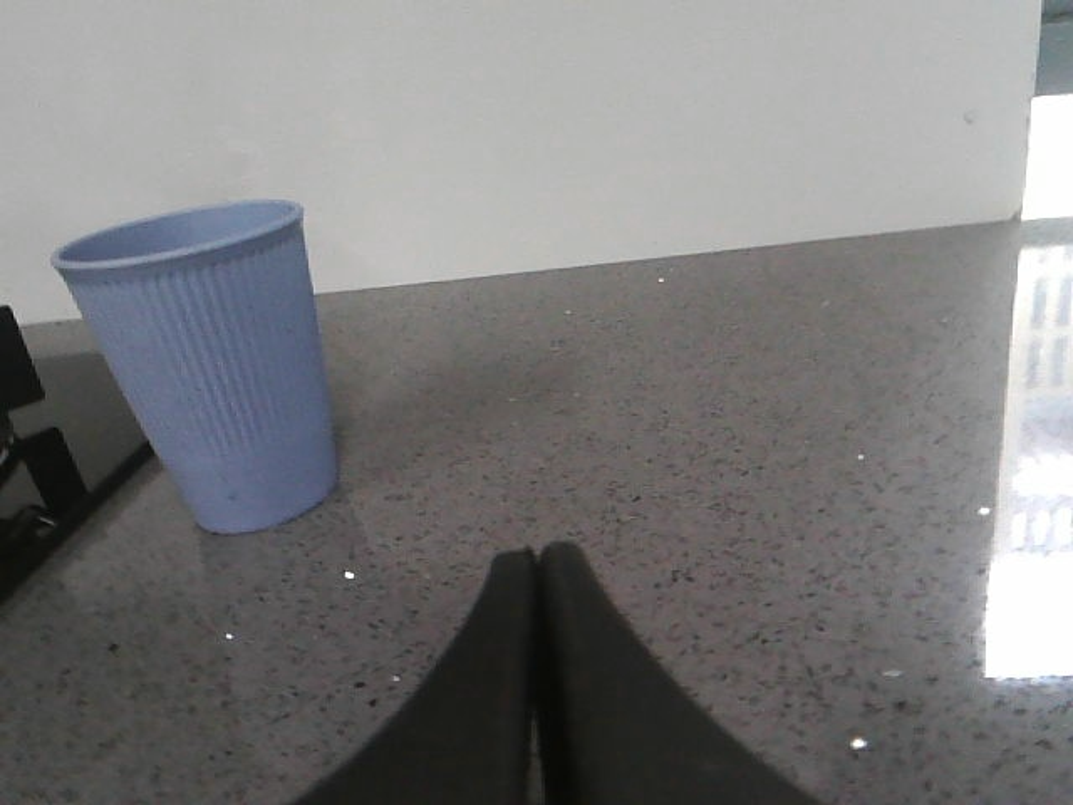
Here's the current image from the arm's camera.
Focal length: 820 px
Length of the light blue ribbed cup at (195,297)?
It comes to about 12.4 cm.

